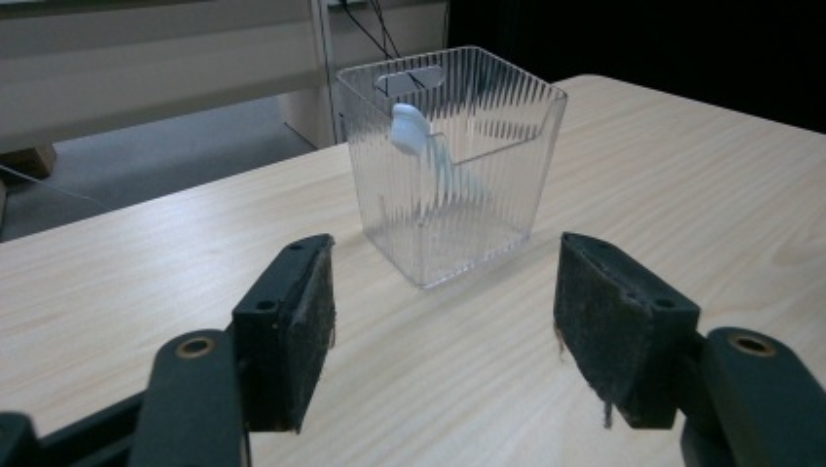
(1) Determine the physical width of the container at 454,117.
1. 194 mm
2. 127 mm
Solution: 2.
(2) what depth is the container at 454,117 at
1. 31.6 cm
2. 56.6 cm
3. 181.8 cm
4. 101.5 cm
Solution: 1.
